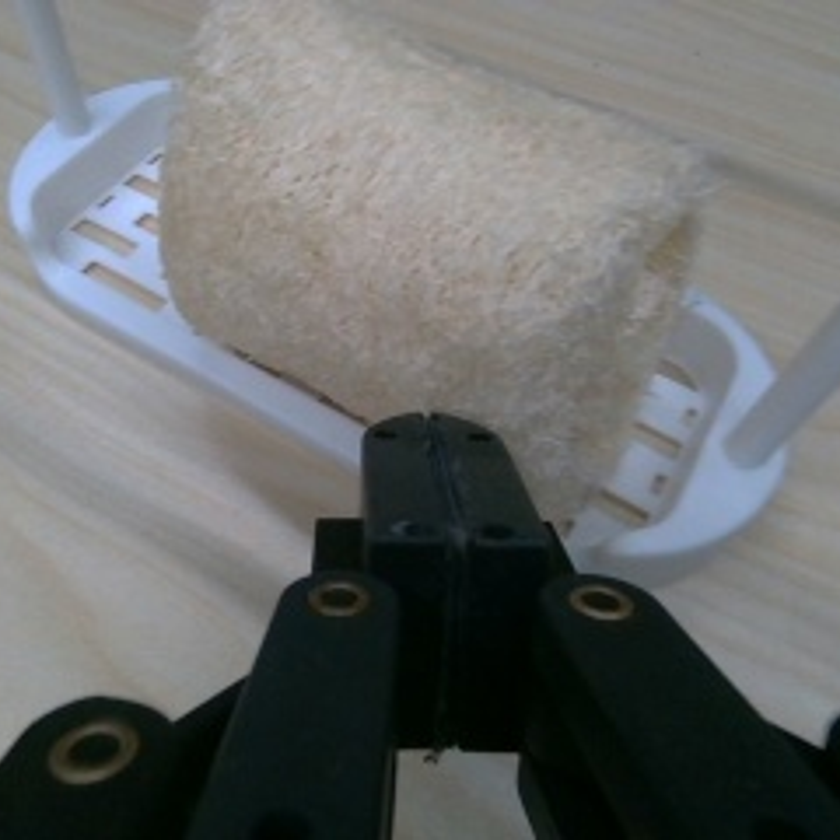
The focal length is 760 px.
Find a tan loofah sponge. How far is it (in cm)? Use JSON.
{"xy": [425, 218], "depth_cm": 10.4}
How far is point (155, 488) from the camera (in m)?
0.142
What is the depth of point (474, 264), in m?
0.101
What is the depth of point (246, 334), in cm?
12.9
